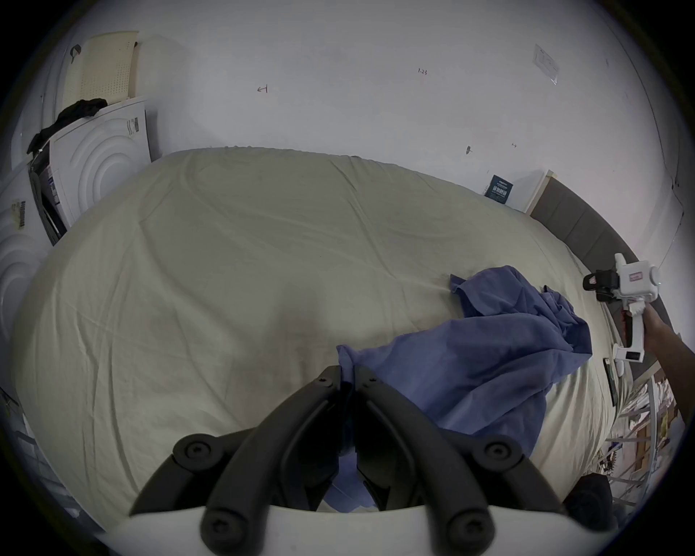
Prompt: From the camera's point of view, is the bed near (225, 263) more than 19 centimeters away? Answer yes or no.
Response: Yes.

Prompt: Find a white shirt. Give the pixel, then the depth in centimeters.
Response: Not in view.

